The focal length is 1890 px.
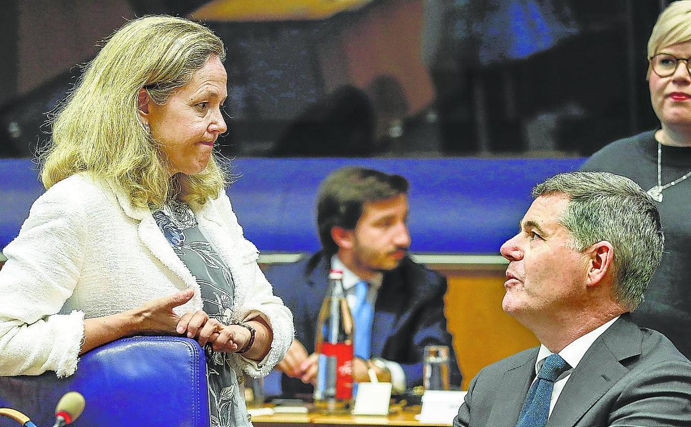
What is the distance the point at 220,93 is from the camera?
382cm

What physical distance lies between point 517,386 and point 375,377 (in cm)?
248

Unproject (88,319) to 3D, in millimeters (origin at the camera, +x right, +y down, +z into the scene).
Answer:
(-464, 190, 3420)

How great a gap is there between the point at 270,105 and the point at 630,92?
1.59 m

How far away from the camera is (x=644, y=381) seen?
10.8 ft

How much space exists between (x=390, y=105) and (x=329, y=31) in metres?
0.42

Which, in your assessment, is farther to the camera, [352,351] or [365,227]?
[365,227]

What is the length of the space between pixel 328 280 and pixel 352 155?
38.8 inches

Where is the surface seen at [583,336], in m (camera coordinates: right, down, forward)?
(0.46, 0.24, 3.66)

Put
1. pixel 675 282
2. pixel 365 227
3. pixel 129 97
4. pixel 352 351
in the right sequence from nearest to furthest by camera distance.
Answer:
1. pixel 129 97
2. pixel 675 282
3. pixel 352 351
4. pixel 365 227

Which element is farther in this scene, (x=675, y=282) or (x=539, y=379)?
(x=675, y=282)

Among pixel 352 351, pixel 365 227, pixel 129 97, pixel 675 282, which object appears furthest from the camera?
pixel 365 227

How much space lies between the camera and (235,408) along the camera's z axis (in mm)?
3701

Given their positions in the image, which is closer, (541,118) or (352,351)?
(352,351)

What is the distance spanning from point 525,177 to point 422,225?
1.61 feet

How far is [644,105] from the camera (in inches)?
319

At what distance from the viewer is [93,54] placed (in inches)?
333

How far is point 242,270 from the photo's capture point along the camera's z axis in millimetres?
3863

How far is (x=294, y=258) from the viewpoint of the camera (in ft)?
26.7

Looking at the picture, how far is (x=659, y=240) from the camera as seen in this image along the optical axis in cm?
373

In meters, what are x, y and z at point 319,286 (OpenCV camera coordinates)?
(-0.10, 0.29, 7.52)

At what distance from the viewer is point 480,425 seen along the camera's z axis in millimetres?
3834

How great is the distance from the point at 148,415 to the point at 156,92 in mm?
707
